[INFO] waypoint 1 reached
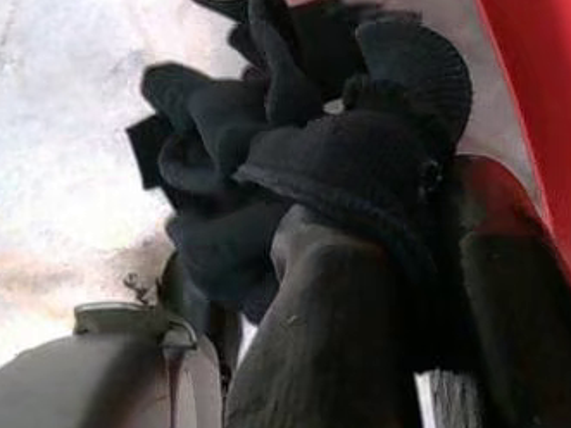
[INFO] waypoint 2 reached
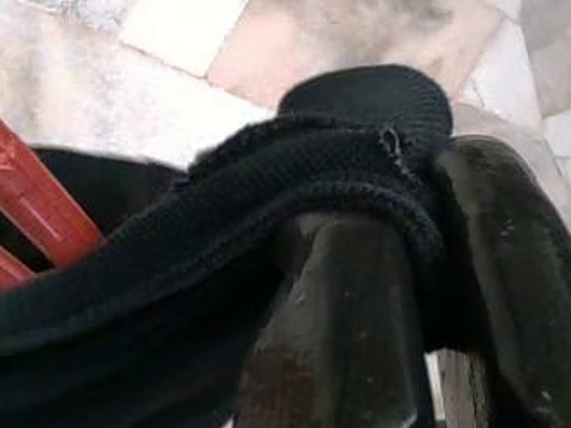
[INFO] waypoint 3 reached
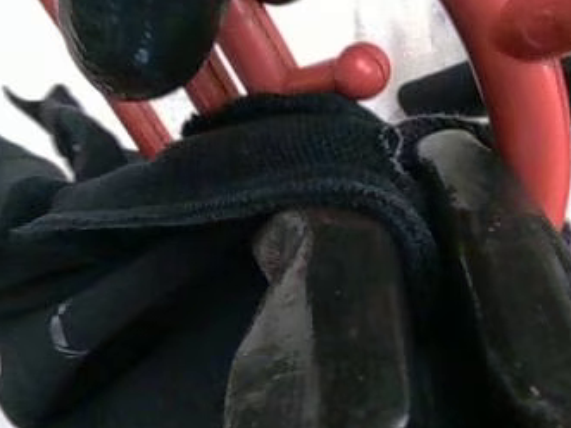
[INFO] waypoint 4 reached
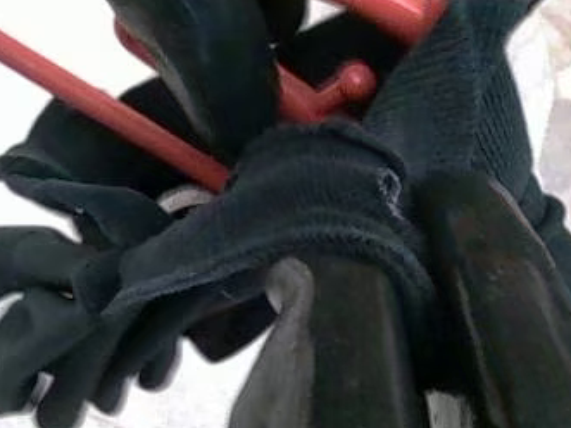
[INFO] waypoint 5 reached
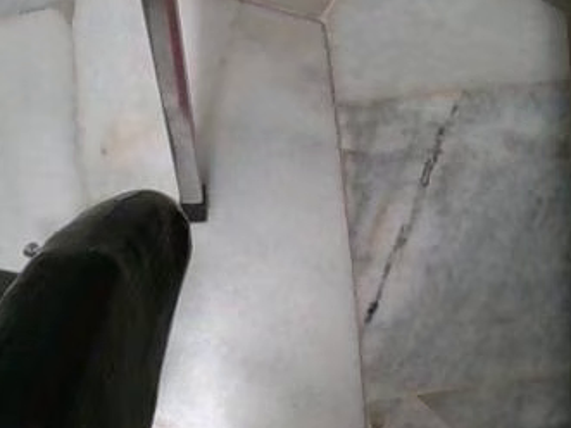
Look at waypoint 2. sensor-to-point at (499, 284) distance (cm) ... 6.5
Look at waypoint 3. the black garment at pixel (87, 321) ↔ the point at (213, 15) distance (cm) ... 7.6
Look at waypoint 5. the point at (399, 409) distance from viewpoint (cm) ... 66.2
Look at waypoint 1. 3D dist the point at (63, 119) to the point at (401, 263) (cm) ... 59.7
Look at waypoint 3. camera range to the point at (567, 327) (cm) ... 6.0
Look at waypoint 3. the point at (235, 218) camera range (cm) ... 9.9
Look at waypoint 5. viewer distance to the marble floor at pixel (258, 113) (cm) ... 62.6
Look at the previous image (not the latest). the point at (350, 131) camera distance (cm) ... 9.1
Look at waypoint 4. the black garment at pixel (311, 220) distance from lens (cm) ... 8.0
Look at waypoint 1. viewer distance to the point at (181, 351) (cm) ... 28.8
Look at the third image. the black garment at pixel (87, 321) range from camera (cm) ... 13.9
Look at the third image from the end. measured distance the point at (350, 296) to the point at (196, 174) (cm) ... 4.5
